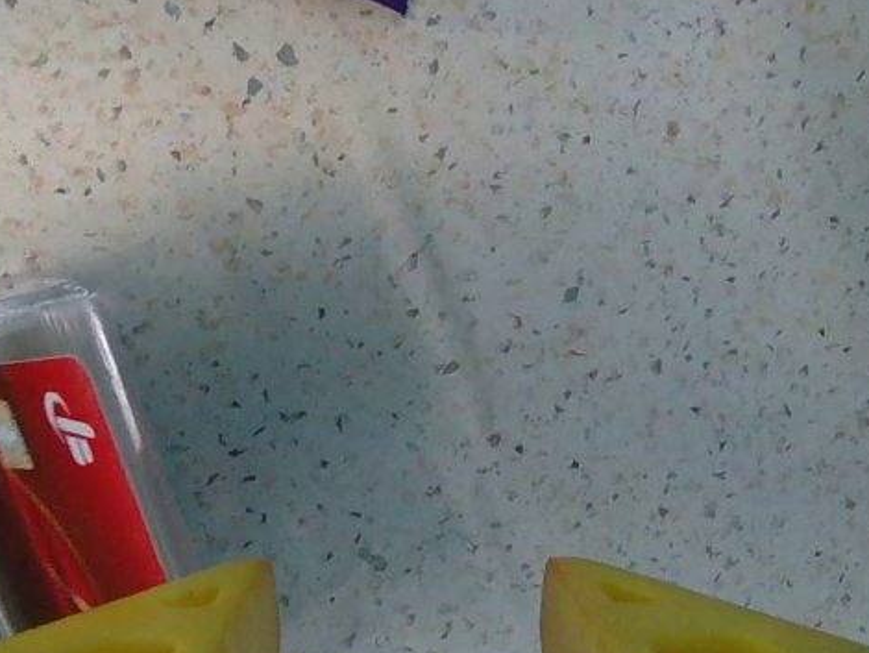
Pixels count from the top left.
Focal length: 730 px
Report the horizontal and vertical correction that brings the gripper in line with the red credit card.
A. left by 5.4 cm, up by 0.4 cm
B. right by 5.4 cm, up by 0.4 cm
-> A. left by 5.4 cm, up by 0.4 cm
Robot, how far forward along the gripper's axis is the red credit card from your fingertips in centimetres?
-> 1.5 cm
